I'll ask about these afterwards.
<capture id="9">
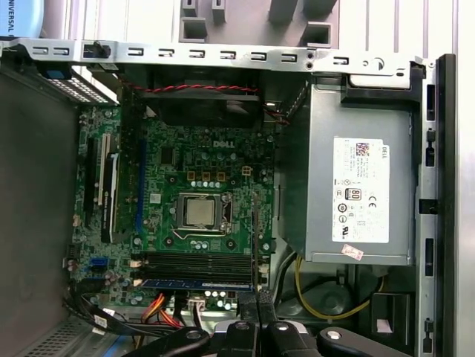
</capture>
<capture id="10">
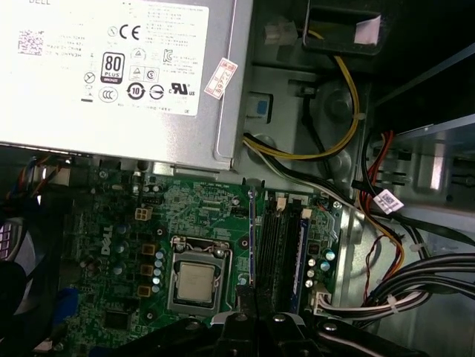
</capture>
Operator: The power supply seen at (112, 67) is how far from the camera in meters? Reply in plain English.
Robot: In this image, the depth of the power supply seen at (112, 67) is roughly 0.115 m.
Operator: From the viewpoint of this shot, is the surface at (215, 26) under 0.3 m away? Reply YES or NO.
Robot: YES
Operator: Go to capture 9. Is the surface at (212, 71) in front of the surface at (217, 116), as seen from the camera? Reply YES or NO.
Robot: YES
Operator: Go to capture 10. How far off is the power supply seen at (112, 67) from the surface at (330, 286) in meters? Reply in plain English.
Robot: In the real scene, the surface at (330, 286) and the power supply seen at (112, 67) are separated by 0.228 m, point to point.
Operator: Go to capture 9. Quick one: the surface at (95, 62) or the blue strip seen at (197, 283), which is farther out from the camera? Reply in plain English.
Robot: Of the blue strip seen at (197, 283) and the surface at (95, 62), the camera is farther from the blue strip seen at (197, 283).
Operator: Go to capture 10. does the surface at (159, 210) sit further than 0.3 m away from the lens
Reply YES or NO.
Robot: NO
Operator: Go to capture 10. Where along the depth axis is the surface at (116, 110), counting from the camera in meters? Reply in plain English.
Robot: The surface at (116, 110) is at a depth of 0.115 m.
